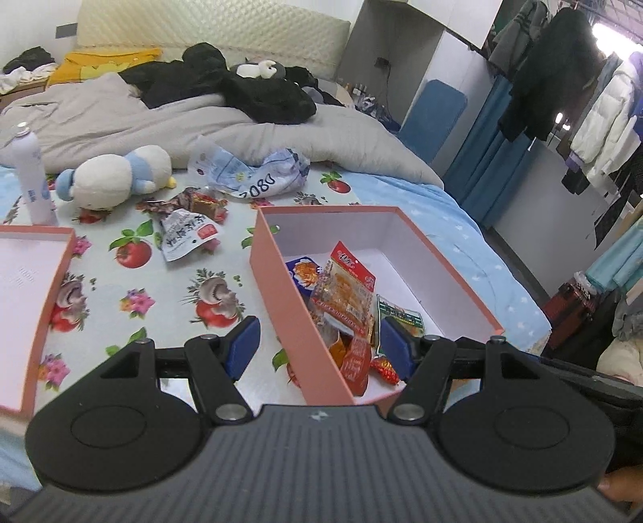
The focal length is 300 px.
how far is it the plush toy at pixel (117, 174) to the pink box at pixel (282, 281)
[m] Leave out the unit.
0.391
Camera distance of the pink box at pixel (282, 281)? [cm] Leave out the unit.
40.3
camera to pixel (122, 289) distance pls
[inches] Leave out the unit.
16.1
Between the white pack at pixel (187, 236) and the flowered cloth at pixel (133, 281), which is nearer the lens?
flowered cloth
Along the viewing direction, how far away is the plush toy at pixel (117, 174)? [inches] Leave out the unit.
18.4
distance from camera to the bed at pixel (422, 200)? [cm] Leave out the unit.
95.9
